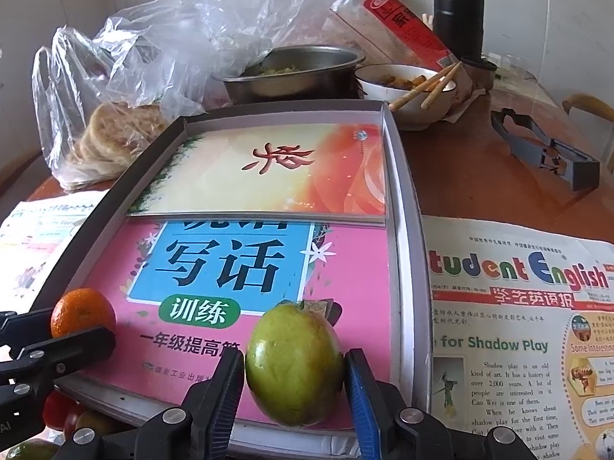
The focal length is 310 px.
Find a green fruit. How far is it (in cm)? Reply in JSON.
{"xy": [294, 364], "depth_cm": 10.4}
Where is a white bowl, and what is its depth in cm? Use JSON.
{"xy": [404, 82], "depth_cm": 31.2}
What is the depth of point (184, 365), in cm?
14.8
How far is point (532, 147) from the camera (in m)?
0.234
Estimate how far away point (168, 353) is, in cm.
15.4
